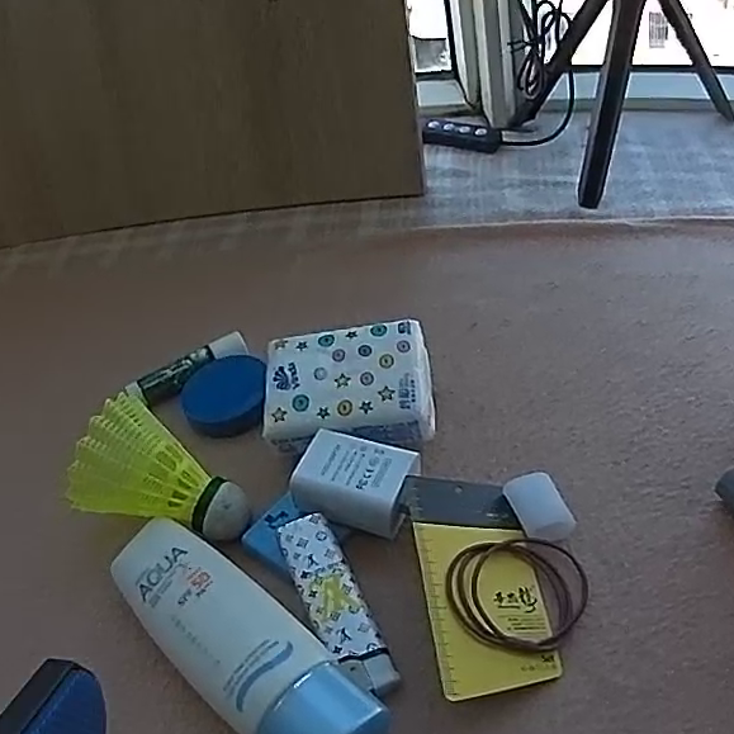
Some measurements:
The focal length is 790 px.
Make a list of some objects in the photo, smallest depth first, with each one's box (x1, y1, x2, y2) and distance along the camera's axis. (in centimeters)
- yellow notepad: [411, 520, 563, 701]; 27.6 cm
- brown cord loop: [446, 538, 589, 654]; 31.1 cm
- yellow shuttlecock: [66, 392, 251, 541]; 32.4 cm
- small white box: [289, 428, 420, 539]; 32.4 cm
- small white box: [262, 319, 436, 455]; 35.1 cm
- blue round lid: [180, 354, 267, 437]; 39.1 cm

